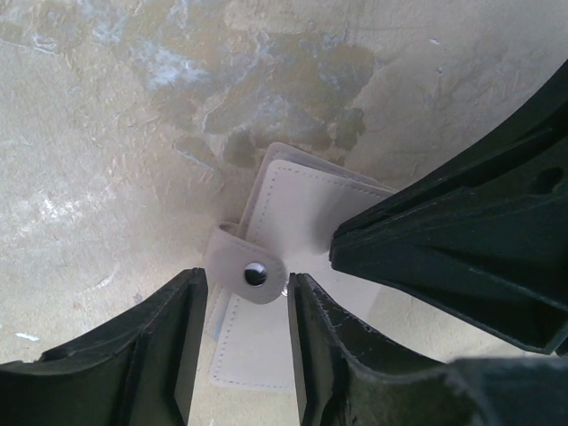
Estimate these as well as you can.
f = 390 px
Which of the spot at x=348, y=337 and the spot at x=42, y=239 is the camera farther from? Format: JSON -> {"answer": "spot at x=42, y=239"}
From the camera, how far is the spot at x=126, y=241, in centimeters? Format: JSON -> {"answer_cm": 17.4}
Tell me the distance between the spot at x=178, y=98 and the spot at x=9, y=121. Answer in centimeters. Format: JSON -> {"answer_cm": 6.8}
